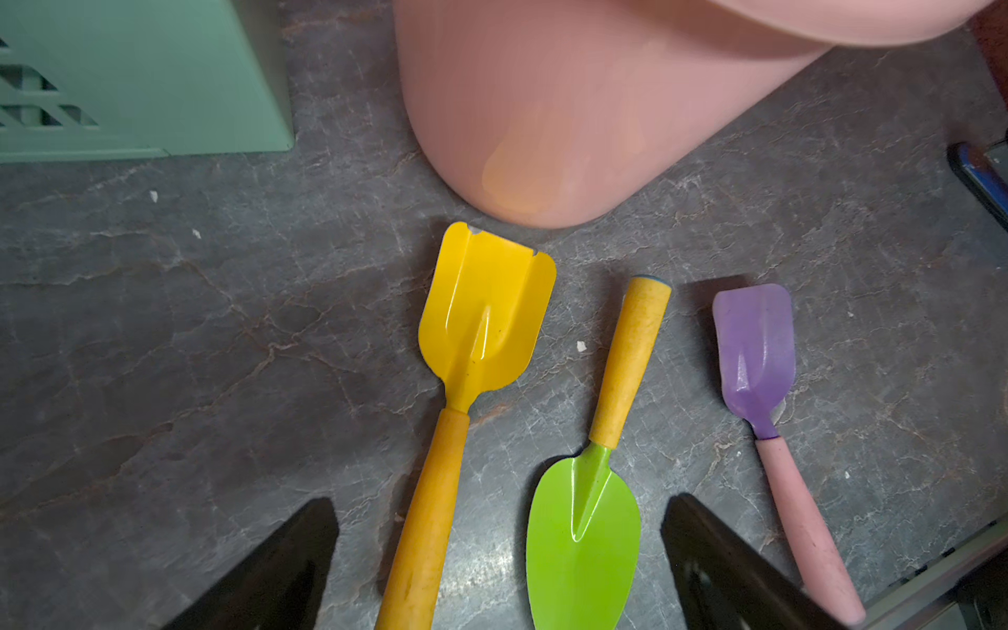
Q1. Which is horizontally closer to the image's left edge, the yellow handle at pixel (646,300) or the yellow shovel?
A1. The yellow shovel

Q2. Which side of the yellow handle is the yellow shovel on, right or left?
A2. Left

